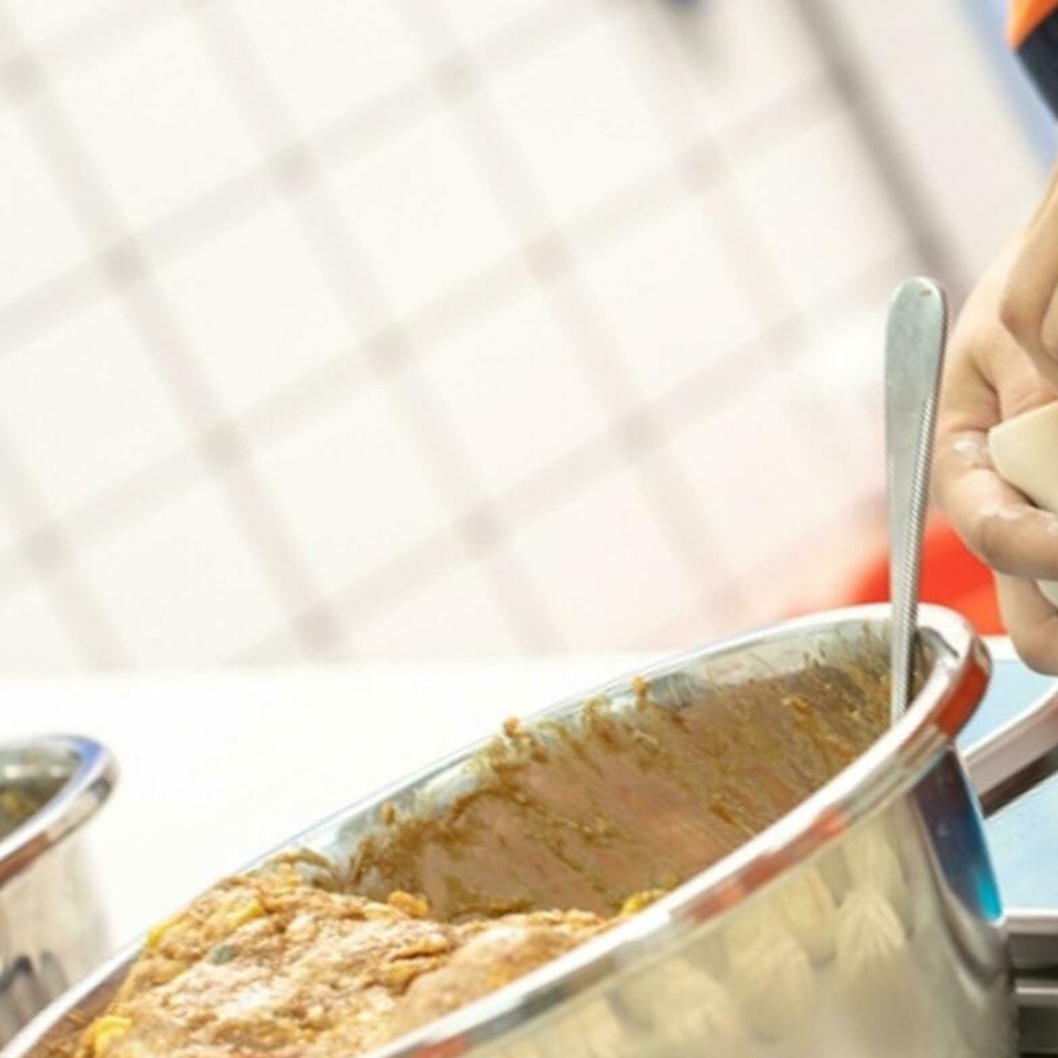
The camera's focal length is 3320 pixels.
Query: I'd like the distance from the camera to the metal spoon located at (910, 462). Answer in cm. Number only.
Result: 98.2
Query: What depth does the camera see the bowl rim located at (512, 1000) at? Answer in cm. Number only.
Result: 79.2
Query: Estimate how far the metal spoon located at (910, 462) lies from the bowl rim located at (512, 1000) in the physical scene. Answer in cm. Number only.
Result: 25.7
